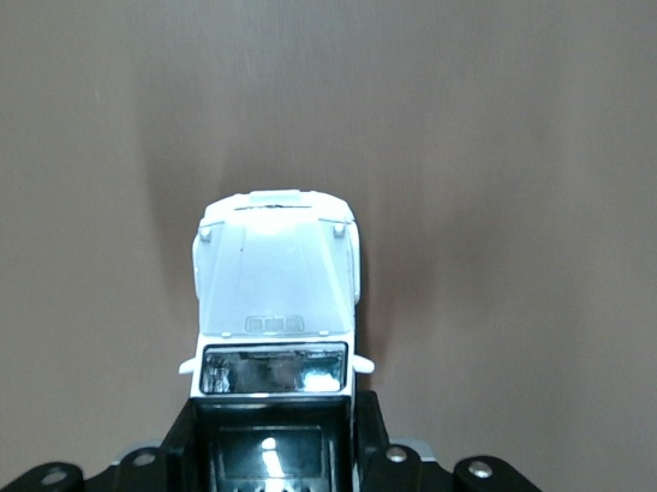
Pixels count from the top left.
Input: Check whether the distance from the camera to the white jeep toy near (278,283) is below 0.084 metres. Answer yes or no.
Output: no
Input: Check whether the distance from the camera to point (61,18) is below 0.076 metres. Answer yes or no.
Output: no
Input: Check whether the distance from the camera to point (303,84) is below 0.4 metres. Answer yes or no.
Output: yes
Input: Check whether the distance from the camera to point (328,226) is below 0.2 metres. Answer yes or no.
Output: yes
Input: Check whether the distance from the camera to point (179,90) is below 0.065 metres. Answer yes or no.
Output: no
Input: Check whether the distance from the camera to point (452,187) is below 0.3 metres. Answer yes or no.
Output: yes
